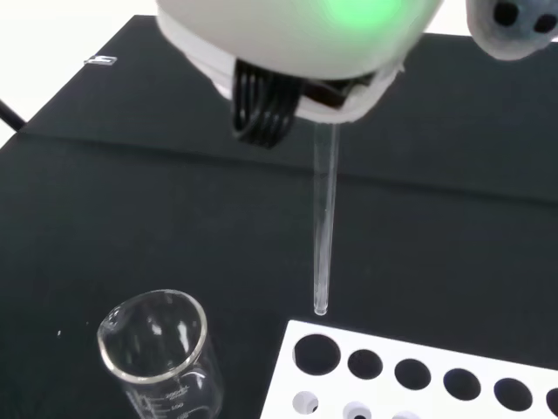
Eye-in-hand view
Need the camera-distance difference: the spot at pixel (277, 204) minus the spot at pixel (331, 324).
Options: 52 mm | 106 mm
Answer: 106 mm
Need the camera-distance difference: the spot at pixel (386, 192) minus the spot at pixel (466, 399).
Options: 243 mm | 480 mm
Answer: 243 mm
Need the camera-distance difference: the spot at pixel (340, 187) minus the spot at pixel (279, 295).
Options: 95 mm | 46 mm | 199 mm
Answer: 95 mm
